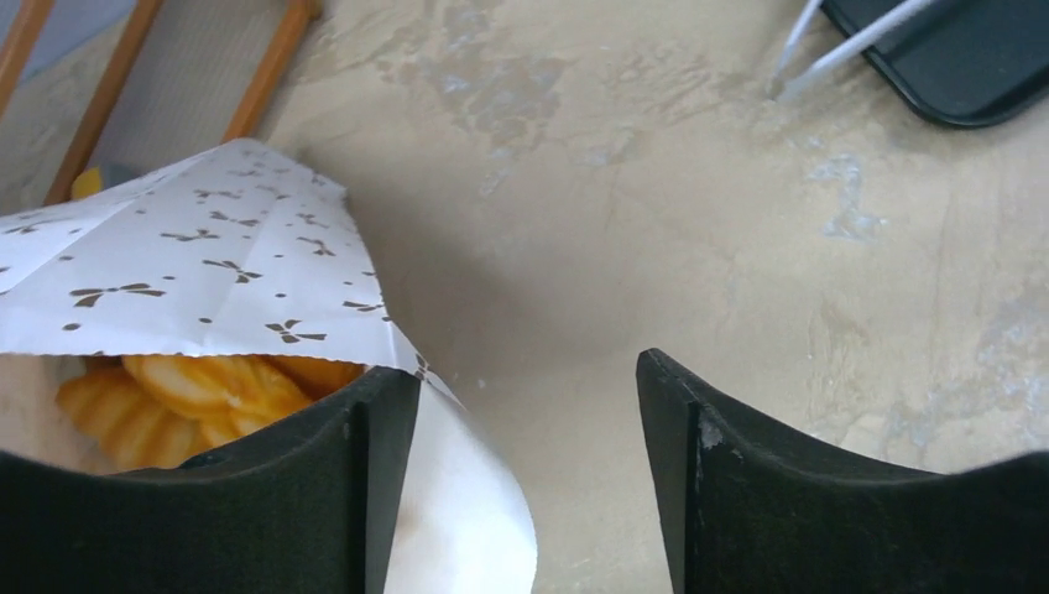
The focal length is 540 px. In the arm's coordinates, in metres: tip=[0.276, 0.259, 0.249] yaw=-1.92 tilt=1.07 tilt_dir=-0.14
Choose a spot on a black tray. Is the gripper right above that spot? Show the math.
Black tray: at (963, 61)
Going straight down, the gripper lands at: (650, 370)
Offset right in the image ≈ 0.195 m
Offset up in the image ≈ 0.185 m
Image right, in the arm's axes = (cos(yaw), sin(yaw)) = (cos(-1.92), sin(-1.92)) = (-0.342, -0.940)
Image up, in the arm's axes = (-sin(yaw), cos(yaw)) = (0.940, -0.342)
Move = offset right × image right + offset up × image up = 0.195 × (-0.342, -0.940) + 0.185 × (0.940, -0.342) = (0.107, -0.247) m
New position = tip + move = (0.276, 0.259) + (0.107, -0.247) = (0.383, 0.012) m
Distance to move = √(0.107² + (-0.247)²) = 0.269 m
Lined up (within 0.02 m)? 0.269 ≥ 0.02, so no
